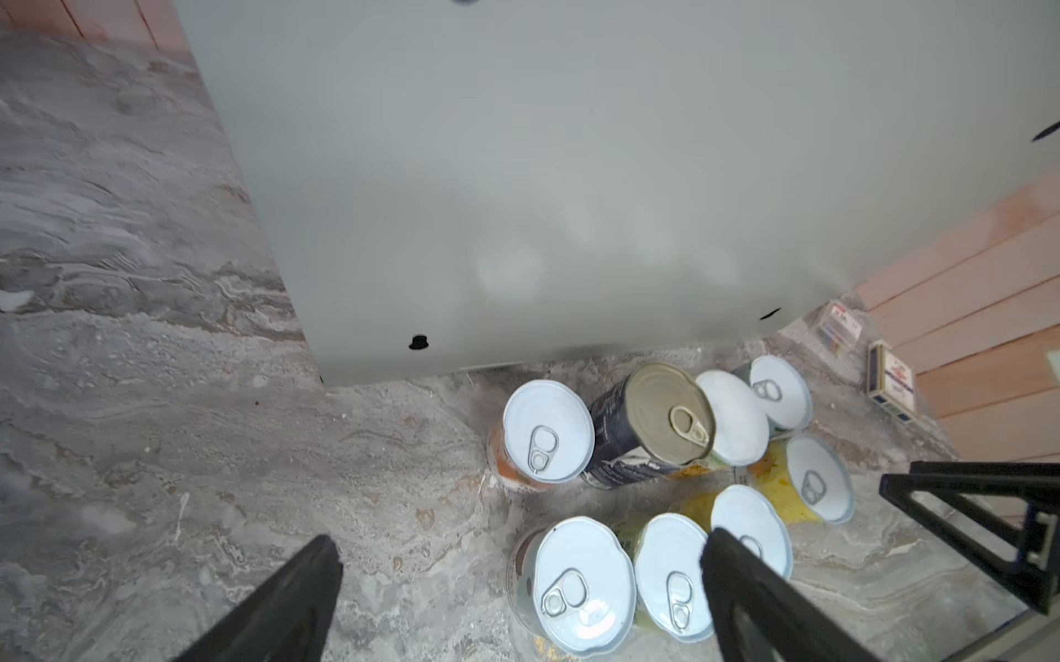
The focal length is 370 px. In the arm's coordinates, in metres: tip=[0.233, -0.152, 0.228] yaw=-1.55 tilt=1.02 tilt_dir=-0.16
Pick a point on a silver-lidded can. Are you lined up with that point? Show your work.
Silver-lidded can: at (774, 380)
Spot straight below the gripper: (434, 568)
Gap right in the image ≈ 0.320 m
Gap up in the image ≈ 0.151 m
Image right, in the arm's axes = (cos(yaw), sin(yaw)) = (cos(-1.55), sin(-1.55)) = (0.021, -1.000)
Image up, in the arm's axes = (-sin(yaw), cos(yaw)) = (1.000, 0.021)
Move = gap right · image right + gap up · image up = 0.320 · (0.021, -1.000) + 0.151 · (1.000, 0.021) = (0.158, -0.317) m
New position = tip + move = (0.233, -0.152) + (0.158, -0.317) = (0.391, -0.469) m
Distance to move = √(0.158² + (-0.317)²) = 0.354 m
Lined up (within 0.02 m)? 0.354 ≥ 0.02, so no
